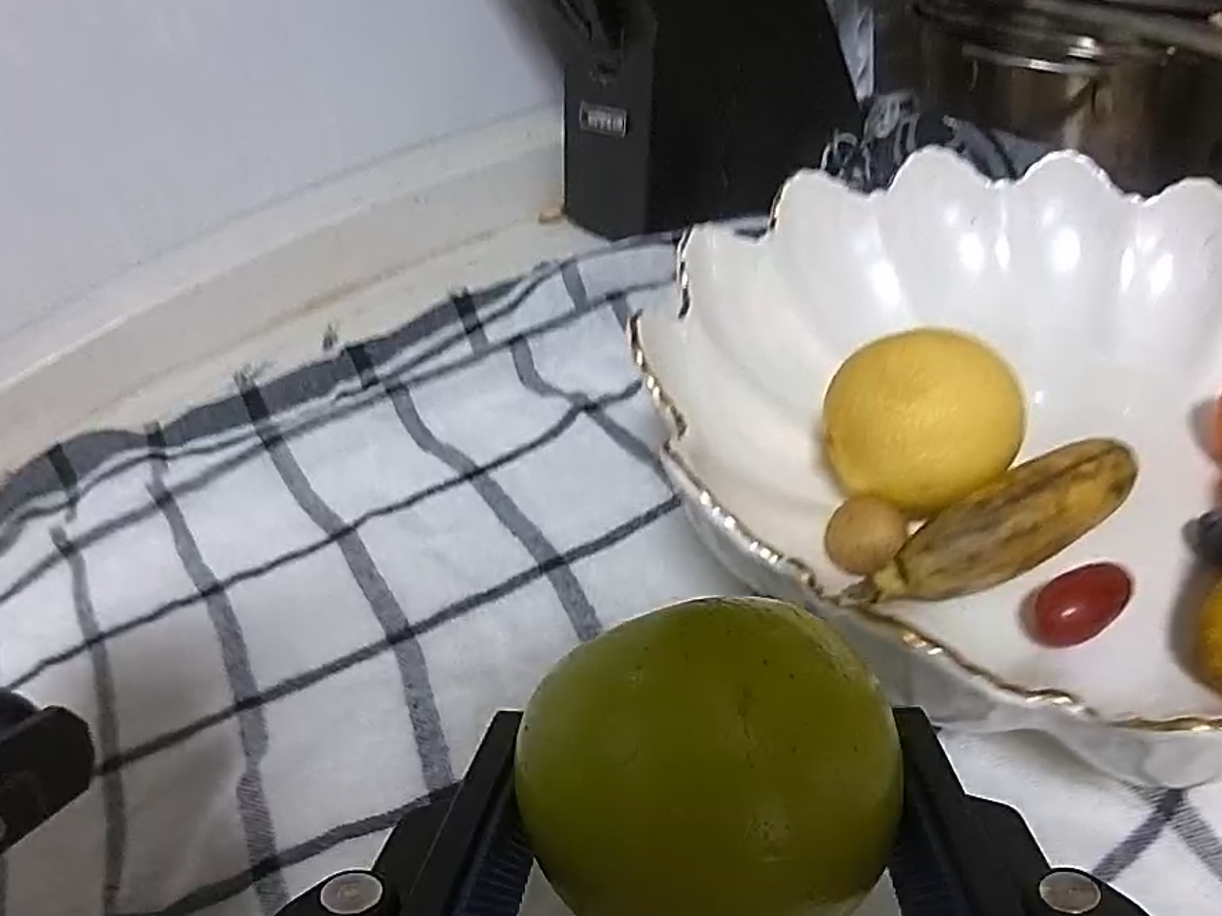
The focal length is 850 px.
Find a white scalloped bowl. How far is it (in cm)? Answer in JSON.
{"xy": [1040, 236], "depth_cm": 32.4}
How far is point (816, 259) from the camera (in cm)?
30.8
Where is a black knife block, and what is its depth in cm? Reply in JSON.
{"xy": [696, 43], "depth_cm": 36.5}
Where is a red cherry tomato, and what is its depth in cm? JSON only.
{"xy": [1082, 604], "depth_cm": 20.7}
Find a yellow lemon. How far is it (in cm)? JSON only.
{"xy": [923, 422], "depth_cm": 22.6}
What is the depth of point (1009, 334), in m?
0.324
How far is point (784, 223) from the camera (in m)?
0.301
